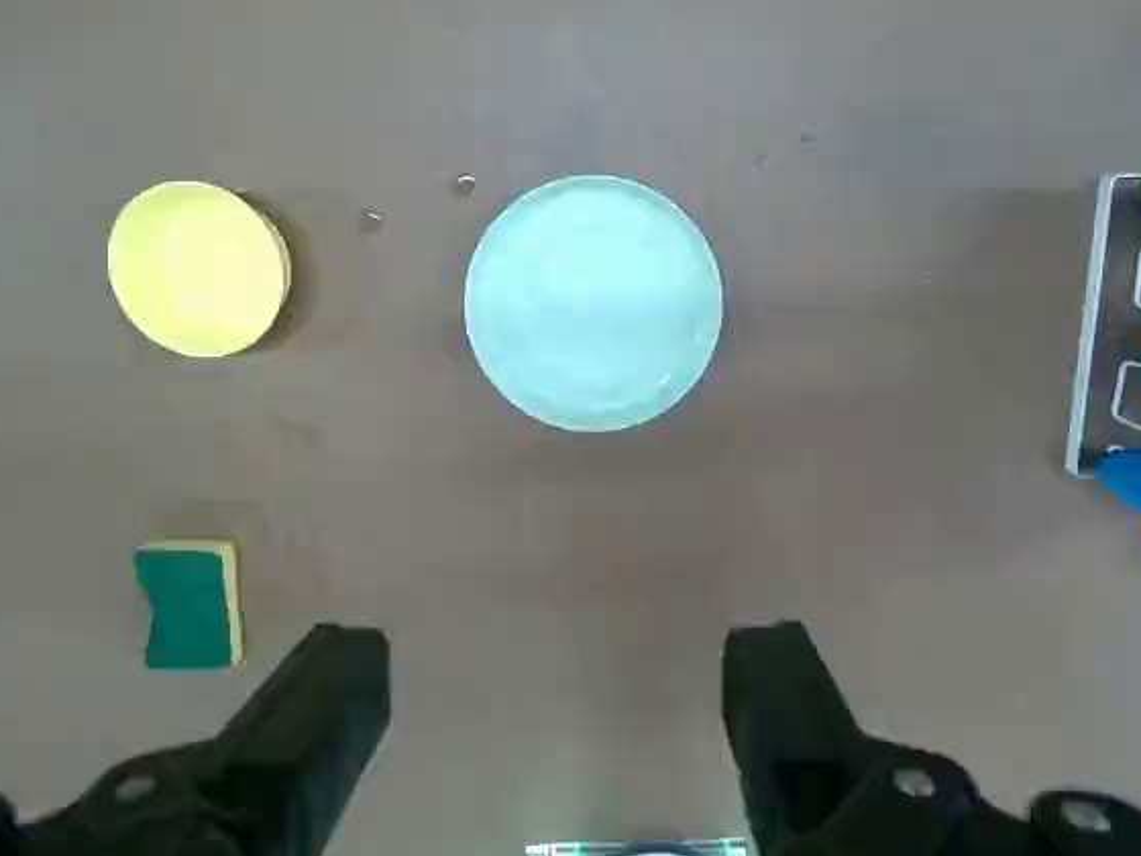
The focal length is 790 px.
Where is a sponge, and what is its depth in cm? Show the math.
Pixel: (186, 575)
Opposite edges: (152, 607), (237, 601)
Size in pixels = sqrt((237 - 152)^2 + (607 - 601)^2) = 85 px
Physical size ≈ 6.6 cm
Depth = focal length * physical size / size in pixels = 790 * 6.6 / 85 = 61.3 cm
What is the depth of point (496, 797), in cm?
69.3
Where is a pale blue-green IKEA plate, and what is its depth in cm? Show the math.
Pixel: (593, 286)
Opposite edges: (465, 303), (722, 303)
Size in pixels = 722 - 465 = 257 px
Physical size ≈ 18.3 cm
Depth = focal length * physical size / size in pixels = 790 * 18.3 / 257 = 56.3 cm
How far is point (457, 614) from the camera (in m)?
0.646
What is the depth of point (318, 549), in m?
0.632
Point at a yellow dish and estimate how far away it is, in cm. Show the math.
Pixel: (200, 276)
Opposite edges: (159, 344), (233, 194)
Size in pixels = sqrt((233 - 159)^2 + (344 - 194)^2) = 167 px
Physical size ≈ 11.7 cm
Depth = focal length * physical size / size in pixels = 790 * 11.7 / 167 = 55.3 cm
